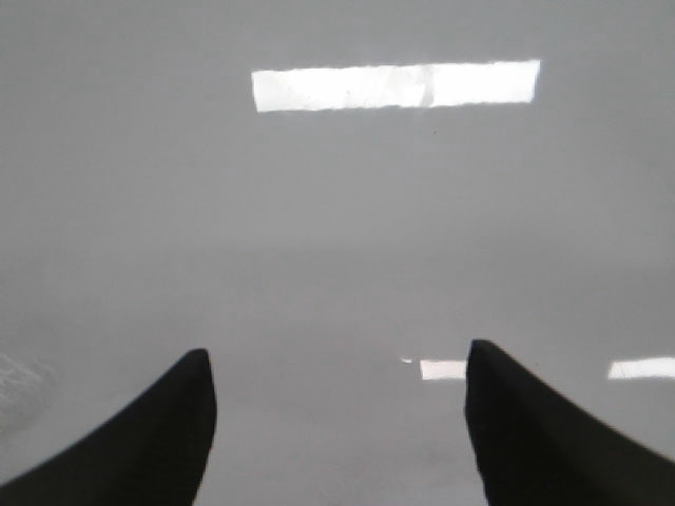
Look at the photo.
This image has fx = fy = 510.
Question: Estimate the camera's range to the spot at pixel (247, 366). [inches] Return JSON.
Answer: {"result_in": 12.1}

Question: Work out how far the spot at pixel (370, 371) is from the camera's viewpoint. [inches] Return JSON.
Answer: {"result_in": 12.0}

Question: What is the distance between the camera and the spot at pixel (49, 302) (inches)? Return JSON.
Answer: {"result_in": 12.4}

